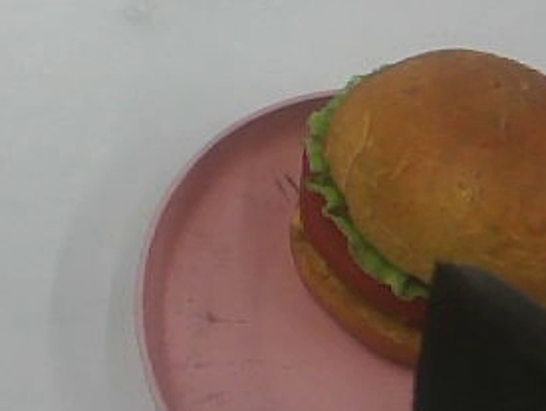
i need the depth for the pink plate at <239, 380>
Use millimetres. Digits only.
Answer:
389
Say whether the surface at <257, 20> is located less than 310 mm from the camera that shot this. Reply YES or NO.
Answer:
NO
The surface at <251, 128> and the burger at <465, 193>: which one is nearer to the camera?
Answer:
burger at <465, 193>
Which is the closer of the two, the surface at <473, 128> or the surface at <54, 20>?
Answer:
surface at <473, 128>
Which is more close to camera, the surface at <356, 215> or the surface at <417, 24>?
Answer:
surface at <356, 215>
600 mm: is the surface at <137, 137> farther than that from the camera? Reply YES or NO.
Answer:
NO
